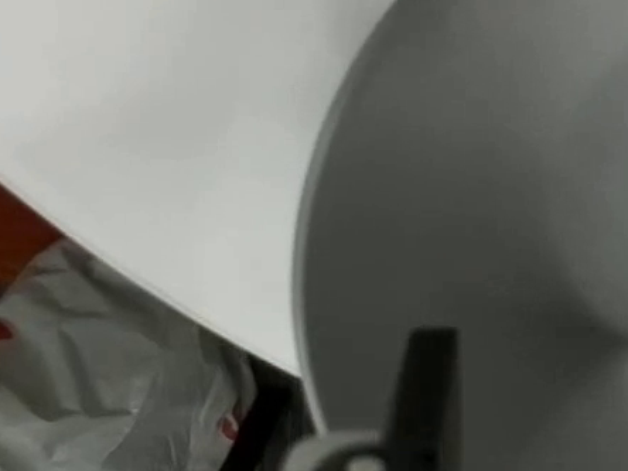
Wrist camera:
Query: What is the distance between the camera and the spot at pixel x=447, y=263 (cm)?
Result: Its depth is about 20.5 centimeters.
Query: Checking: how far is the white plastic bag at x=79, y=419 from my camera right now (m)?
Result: 0.888 meters.
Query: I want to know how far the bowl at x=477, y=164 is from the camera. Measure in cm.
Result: Approximately 20.3 centimeters.
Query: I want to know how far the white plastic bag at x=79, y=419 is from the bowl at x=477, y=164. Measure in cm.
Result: Roughly 73.5 centimeters.
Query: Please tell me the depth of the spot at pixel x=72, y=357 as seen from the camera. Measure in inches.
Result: Maybe 36.3 inches.
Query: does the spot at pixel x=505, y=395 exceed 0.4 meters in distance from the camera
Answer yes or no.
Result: No
